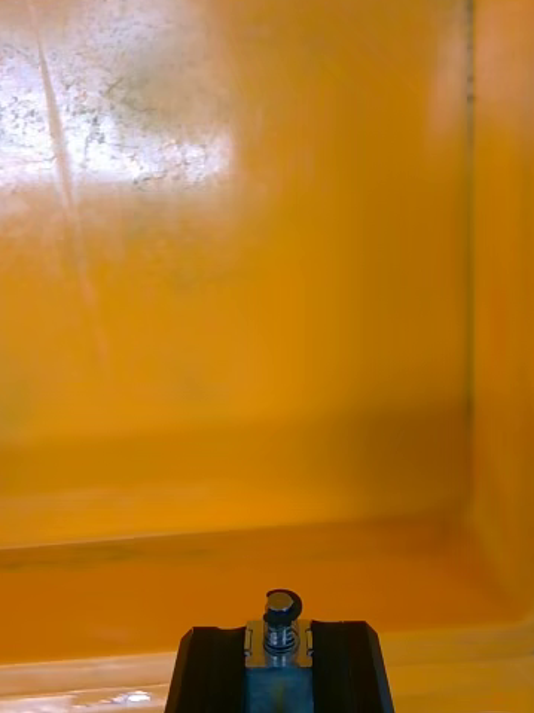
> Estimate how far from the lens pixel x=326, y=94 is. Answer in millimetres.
approx. 211 millimetres
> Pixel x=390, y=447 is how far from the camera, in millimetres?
approx. 253 millimetres
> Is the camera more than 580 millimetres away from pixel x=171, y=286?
no
